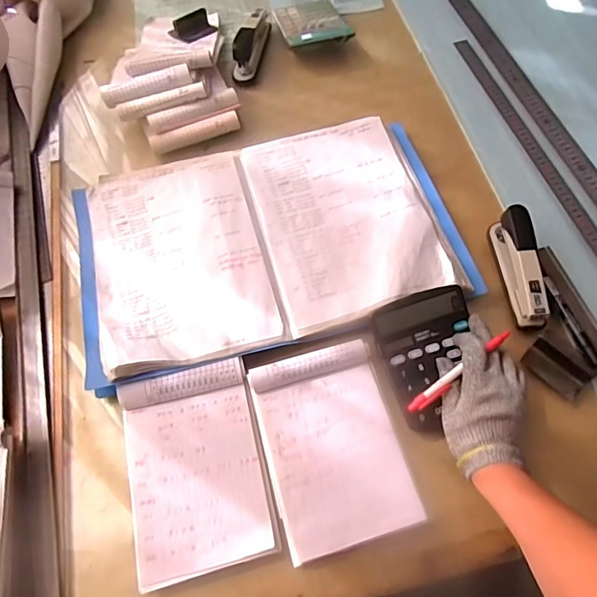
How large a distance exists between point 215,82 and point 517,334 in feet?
1.920

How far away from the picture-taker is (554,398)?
53.5 centimetres

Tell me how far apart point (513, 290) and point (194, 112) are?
20.29 inches

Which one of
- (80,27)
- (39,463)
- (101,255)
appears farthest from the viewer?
(80,27)

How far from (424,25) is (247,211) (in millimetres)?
499

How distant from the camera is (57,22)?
83.1 centimetres

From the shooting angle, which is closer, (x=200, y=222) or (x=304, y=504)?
(x=304, y=504)

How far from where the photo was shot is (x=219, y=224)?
63.5 centimetres

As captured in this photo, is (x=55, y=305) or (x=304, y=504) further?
(x=55, y=305)

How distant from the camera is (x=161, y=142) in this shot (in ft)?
2.352

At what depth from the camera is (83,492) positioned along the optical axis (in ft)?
1.673

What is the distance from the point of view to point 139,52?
32.27 inches

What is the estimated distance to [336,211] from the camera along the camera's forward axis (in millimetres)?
639

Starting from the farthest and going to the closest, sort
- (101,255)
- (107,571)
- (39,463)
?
(101,255) → (39,463) → (107,571)

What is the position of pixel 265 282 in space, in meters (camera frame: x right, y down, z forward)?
(-0.041, -0.020, 0.592)

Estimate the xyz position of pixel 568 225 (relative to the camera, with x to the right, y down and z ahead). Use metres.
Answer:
(0.358, -0.096, 0.632)

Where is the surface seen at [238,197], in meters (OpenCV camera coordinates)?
(-0.082, -0.137, 0.658)

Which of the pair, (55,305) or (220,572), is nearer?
(220,572)

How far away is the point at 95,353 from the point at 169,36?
0.594 metres

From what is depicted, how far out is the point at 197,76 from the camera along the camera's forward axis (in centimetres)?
76.2

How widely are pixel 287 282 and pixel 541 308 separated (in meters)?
0.299

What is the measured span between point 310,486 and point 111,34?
0.876 m

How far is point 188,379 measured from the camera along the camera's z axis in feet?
1.767
